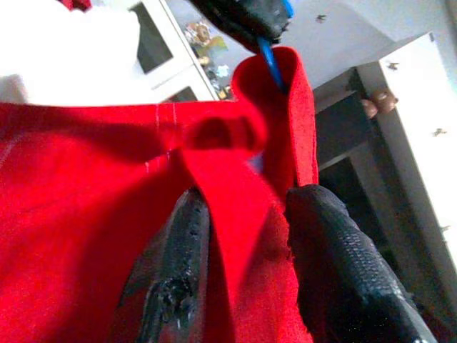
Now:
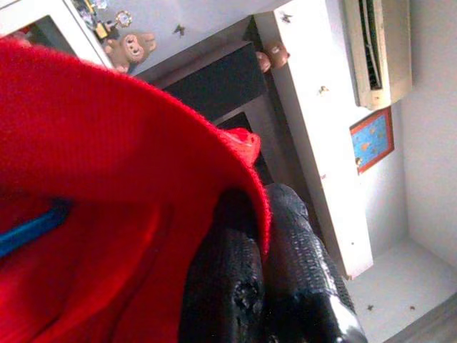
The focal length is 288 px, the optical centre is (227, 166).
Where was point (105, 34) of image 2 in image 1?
[224, 95]
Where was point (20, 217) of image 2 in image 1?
hidden
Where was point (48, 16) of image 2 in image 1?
[189, 86]
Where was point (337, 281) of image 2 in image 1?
on the gripper
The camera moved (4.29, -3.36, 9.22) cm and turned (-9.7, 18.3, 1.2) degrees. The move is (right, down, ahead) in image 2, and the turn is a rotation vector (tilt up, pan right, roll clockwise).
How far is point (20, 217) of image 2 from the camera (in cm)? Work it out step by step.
Match in image 1: hidden, so can't triangulate
Estimated depth ≈ 10.8 cm
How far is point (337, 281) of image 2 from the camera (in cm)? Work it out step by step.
Match in image 1: it moves with the camera, so can't triangulate
Estimated depth ≈ 5.9 cm
